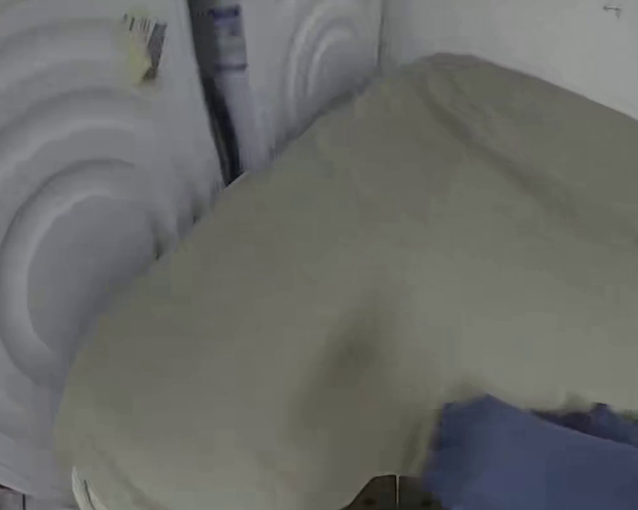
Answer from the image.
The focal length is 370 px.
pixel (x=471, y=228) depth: 374 millimetres.
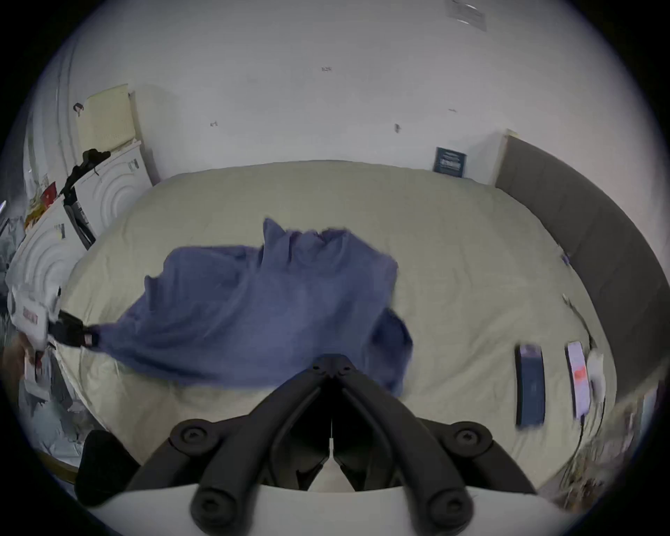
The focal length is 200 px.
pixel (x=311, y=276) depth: 310 millimetres.
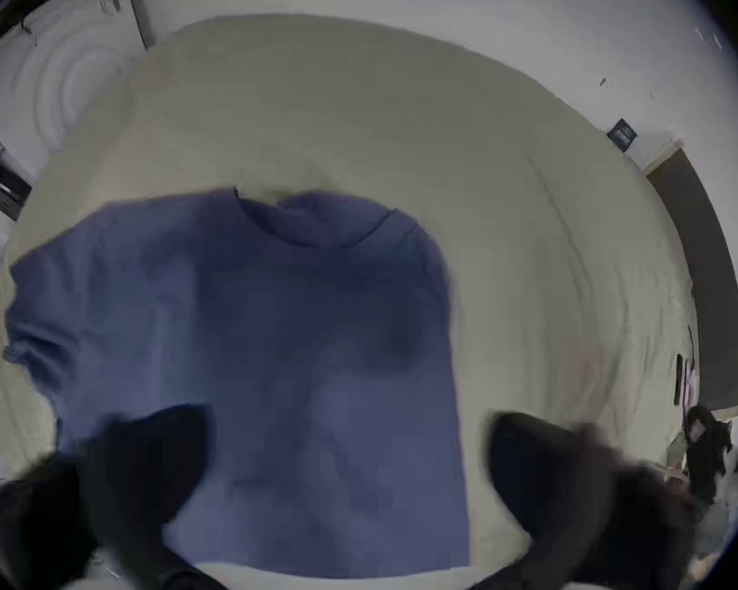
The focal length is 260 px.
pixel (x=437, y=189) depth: 222 millimetres.
